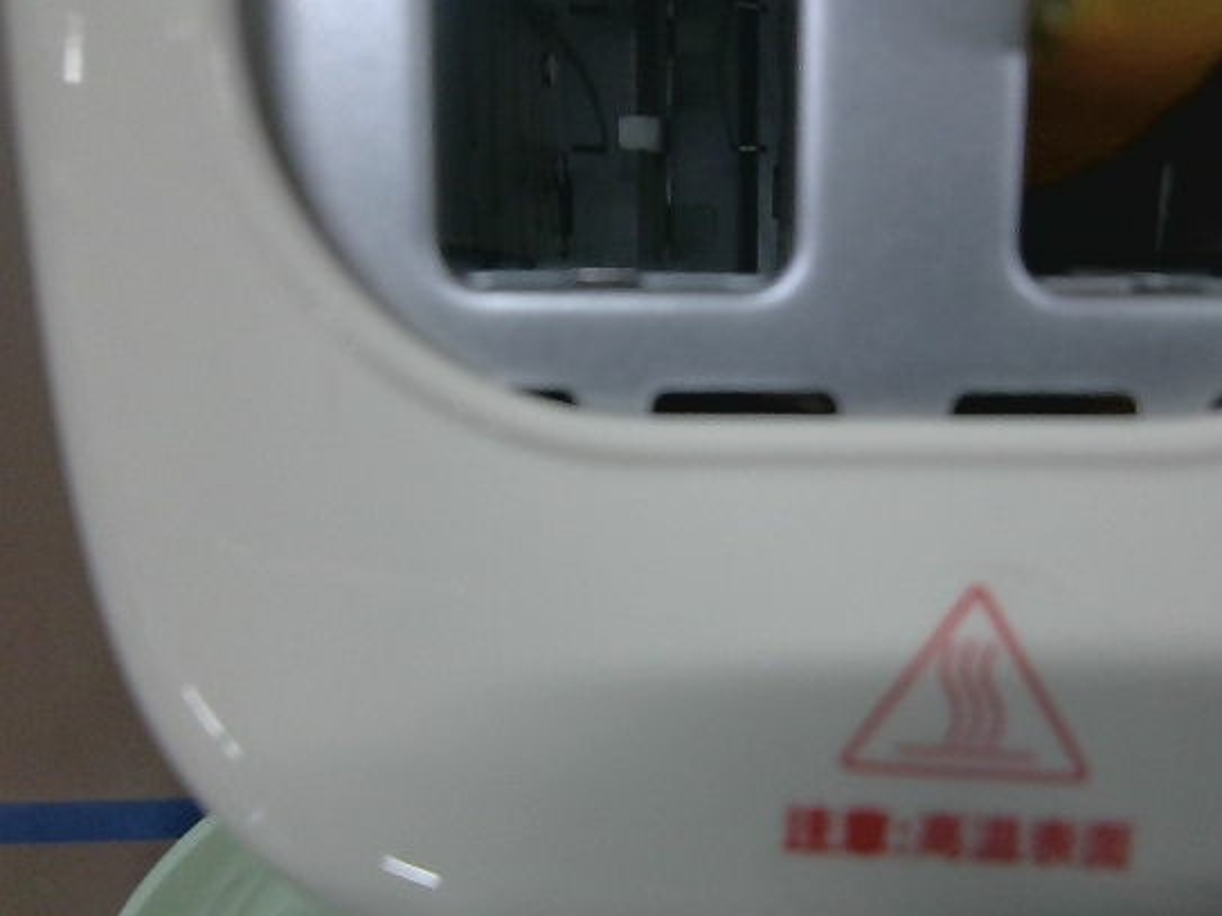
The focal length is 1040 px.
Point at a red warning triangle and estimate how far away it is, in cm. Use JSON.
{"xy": [968, 712], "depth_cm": 7.6}
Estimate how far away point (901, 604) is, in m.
0.075
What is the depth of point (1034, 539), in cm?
7.5
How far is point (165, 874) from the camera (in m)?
0.218
